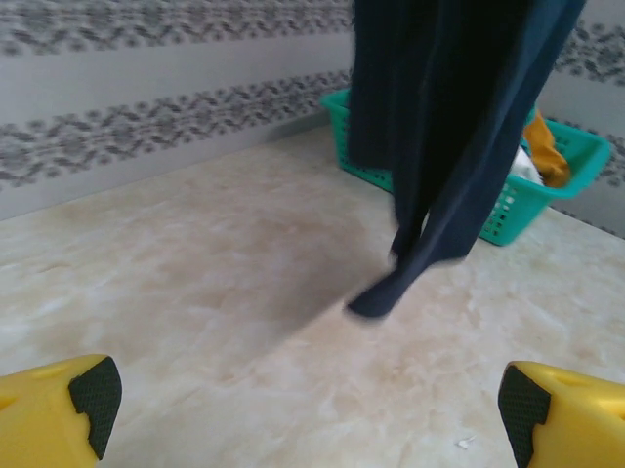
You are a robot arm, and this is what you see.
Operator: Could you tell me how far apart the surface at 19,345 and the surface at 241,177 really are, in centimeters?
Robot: roughly 33.8cm
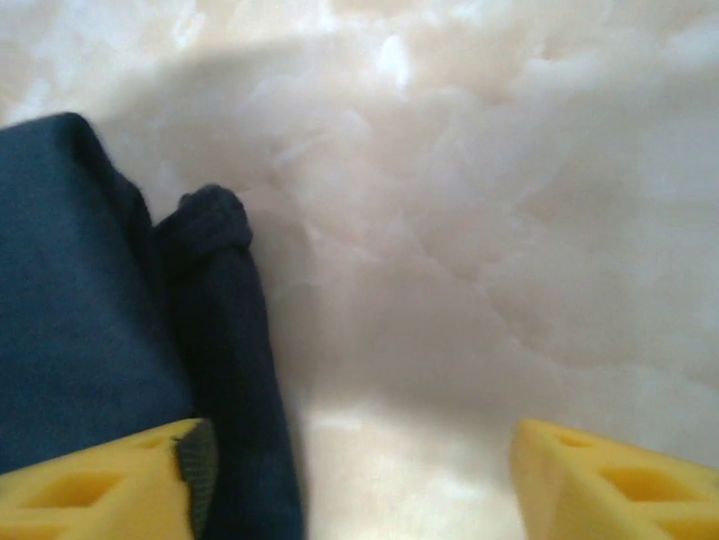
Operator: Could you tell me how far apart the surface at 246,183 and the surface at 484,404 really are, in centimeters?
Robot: roughly 9.8cm
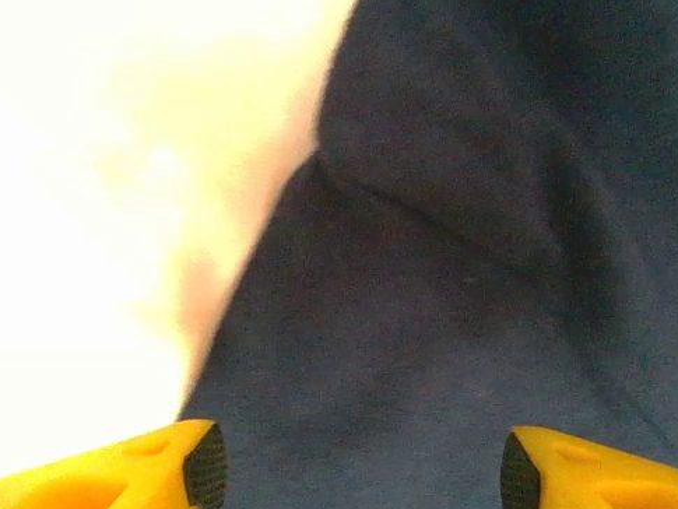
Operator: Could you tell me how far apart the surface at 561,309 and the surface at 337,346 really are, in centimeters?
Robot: roughly 4.9cm
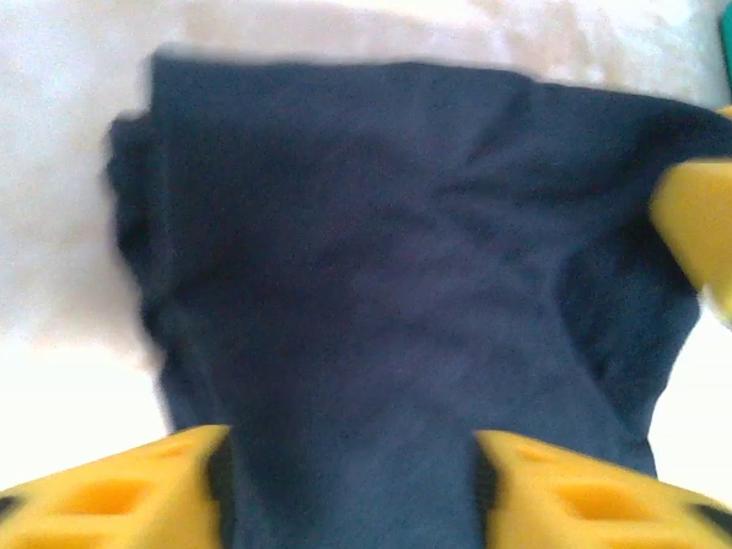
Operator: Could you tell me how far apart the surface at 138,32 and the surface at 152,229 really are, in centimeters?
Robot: roughly 6.8cm
